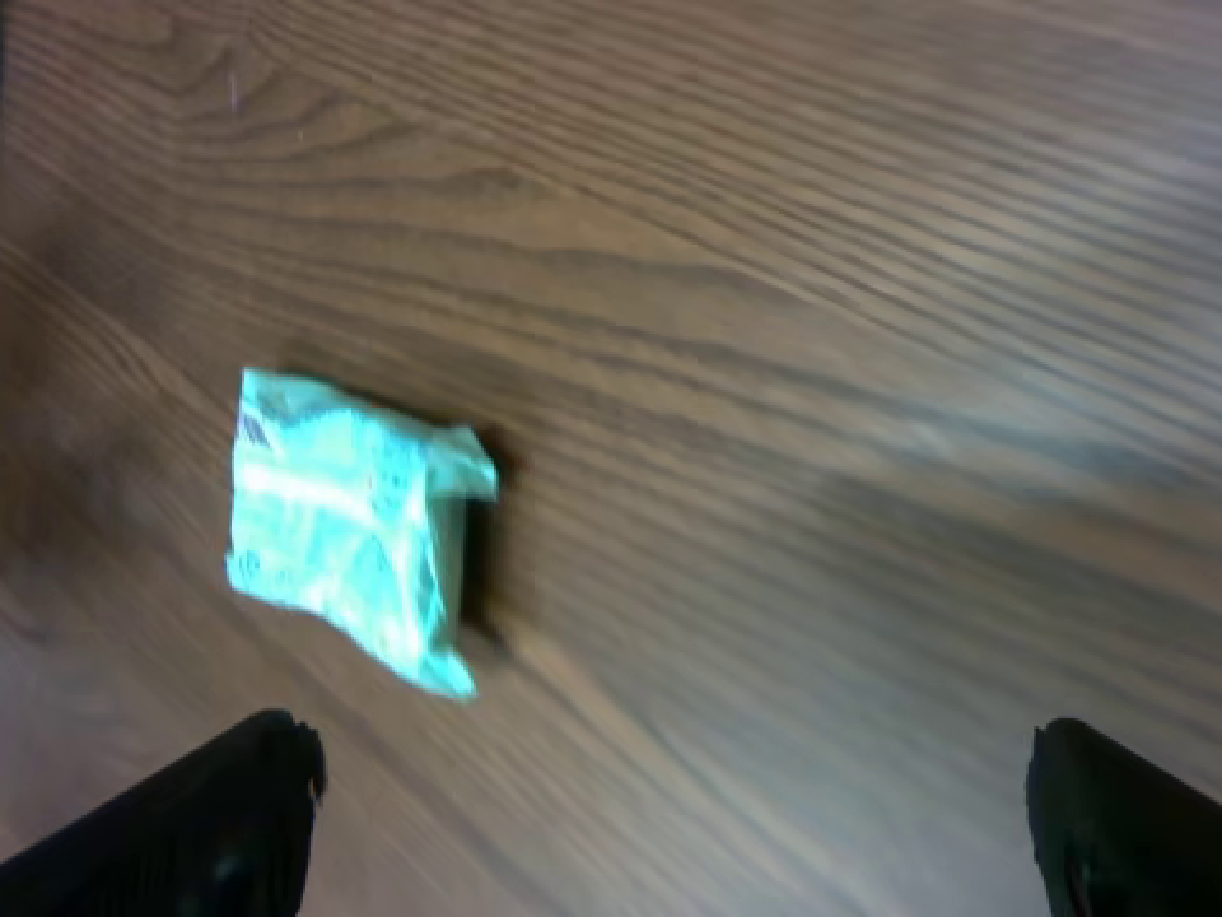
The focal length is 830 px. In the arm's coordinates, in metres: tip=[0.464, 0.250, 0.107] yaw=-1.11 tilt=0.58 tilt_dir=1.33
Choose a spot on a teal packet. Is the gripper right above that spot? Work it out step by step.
Teal packet: pixel (360, 480)
Going straight down, the gripper lands at: (901, 576)
Gap right in the image ≈ -0.151 m
Gap up in the image ≈ 0.017 m
Image right, in the arm's axes = (cos(yaw), sin(yaw)) = (cos(-1.11), sin(-1.11)) = (0.445, -0.896)
Image up, in the arm's axes = (-sin(yaw), cos(yaw)) = (0.896, 0.445)
Move = gap right × image right + gap up × image up = -0.151 × (0.445, -0.896) + 0.017 × (0.896, 0.445) = (-0.052, 0.143) m
New position = tip + move = (0.464, 0.250) + (-0.052, 0.143) = (0.412, 0.393) m
Distance to move = √((-0.052)² + 0.143²) = 0.152 m
Lined up (within 0.02 m)? 0.152 ≥ 0.02, so no
